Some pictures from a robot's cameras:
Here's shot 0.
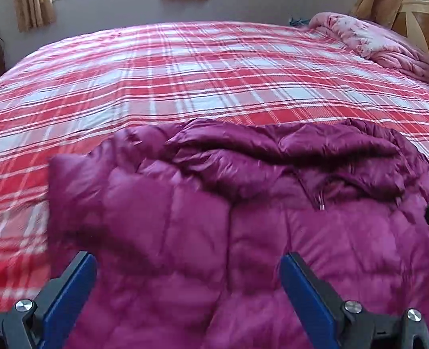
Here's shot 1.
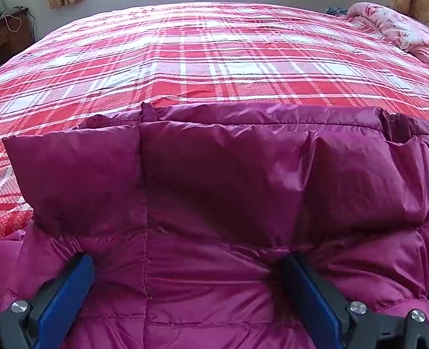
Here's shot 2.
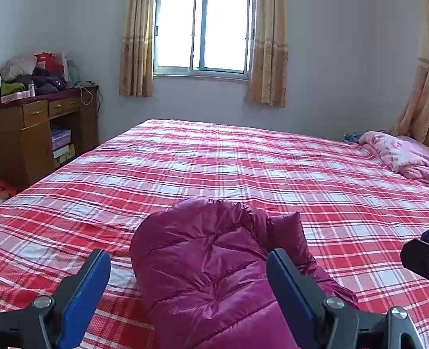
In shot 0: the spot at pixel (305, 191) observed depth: 212 millimetres
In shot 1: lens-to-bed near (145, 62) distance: 316 millimetres
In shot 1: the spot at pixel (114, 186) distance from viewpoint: 101 millimetres
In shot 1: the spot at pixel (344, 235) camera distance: 101 millimetres
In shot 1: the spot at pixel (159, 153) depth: 102 millimetres
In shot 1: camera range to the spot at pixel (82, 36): 539 millimetres
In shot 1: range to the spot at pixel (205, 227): 106 millimetres
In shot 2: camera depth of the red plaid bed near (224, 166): 805 millimetres
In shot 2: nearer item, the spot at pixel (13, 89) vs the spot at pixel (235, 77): The spot at pixel (13, 89)
